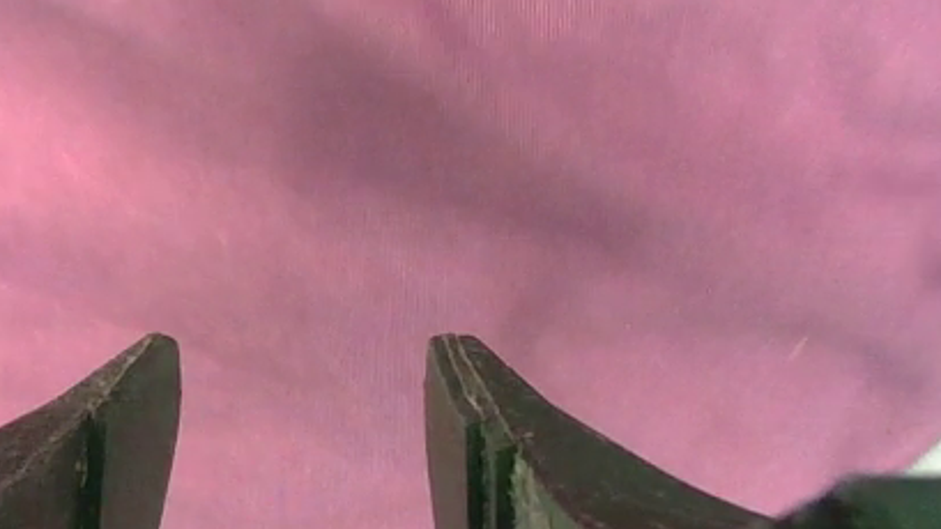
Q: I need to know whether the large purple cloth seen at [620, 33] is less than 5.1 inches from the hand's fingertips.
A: yes
